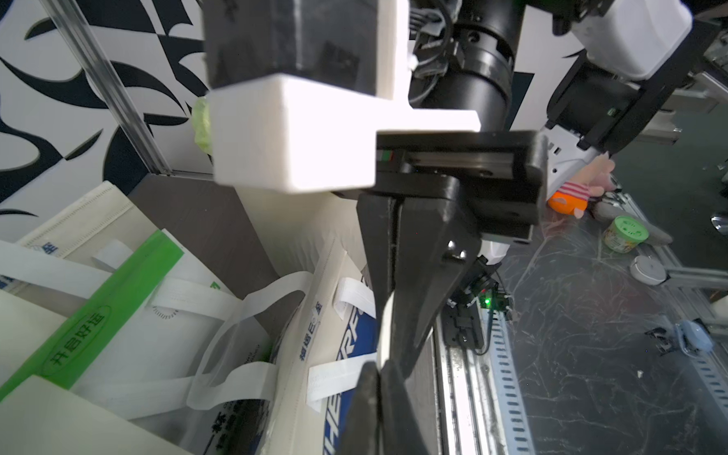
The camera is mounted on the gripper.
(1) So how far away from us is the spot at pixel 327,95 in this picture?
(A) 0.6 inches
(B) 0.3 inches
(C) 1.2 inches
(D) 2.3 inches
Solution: D
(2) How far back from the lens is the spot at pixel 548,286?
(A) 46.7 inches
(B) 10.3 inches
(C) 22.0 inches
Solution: C
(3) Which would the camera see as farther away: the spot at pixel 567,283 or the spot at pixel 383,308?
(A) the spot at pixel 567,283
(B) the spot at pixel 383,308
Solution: A
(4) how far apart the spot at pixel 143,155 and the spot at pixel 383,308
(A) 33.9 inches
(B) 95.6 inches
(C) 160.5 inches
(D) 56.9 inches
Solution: A
